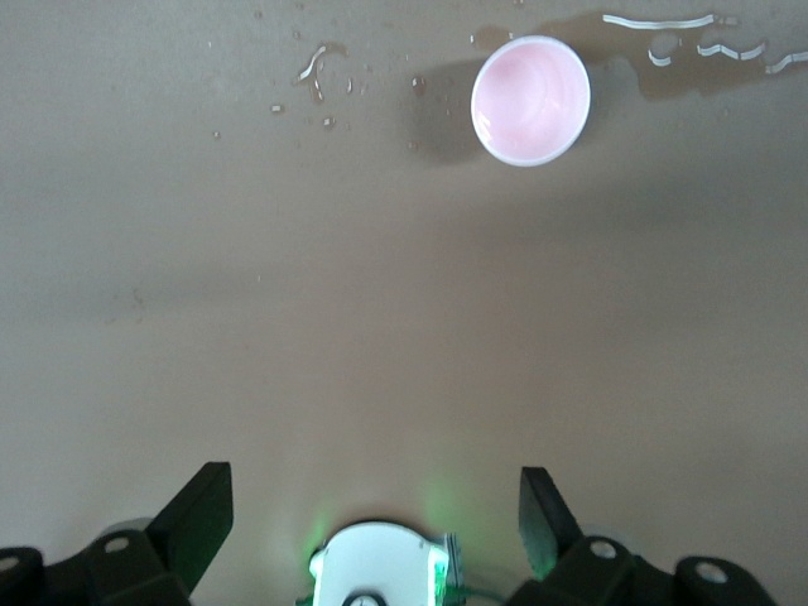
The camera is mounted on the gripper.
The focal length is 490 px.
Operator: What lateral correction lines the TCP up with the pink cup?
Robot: Right 107 millimetres
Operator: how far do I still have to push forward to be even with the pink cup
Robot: 237 millimetres
